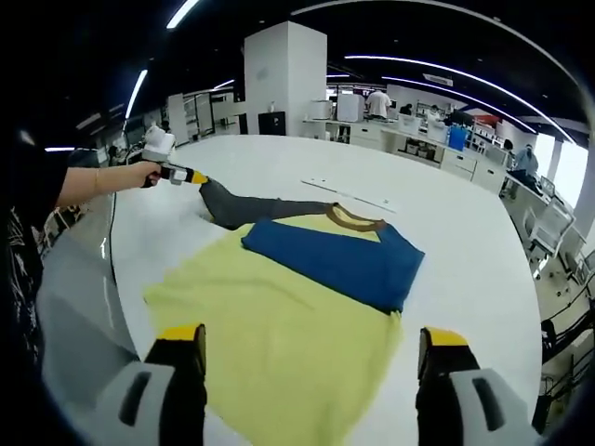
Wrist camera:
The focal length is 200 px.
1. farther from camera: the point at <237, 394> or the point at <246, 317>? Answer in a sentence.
Seen from the camera, of the point at <237, 394> and the point at <246, 317> the further one is the point at <246, 317>.
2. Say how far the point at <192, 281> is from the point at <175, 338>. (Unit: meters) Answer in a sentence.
In the real scene, the point at <192, 281> and the point at <175, 338> are separated by 0.238 m, point to point.
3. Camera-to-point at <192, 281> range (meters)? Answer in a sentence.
The camera is separated from the point at <192, 281> by 0.281 m.
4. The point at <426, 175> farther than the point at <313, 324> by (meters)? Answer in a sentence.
The depth of the point at <426, 175> exceeds that of the point at <313, 324> by 0.457 m.
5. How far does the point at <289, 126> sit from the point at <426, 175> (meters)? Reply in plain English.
Straight-line distance, the point at <426, 175> to the point at <289, 126>: 2.386 m.
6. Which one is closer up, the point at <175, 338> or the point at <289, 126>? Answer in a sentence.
Of the two, the point at <175, 338> and the point at <289, 126>, the one nearest the camera is the point at <175, 338>.
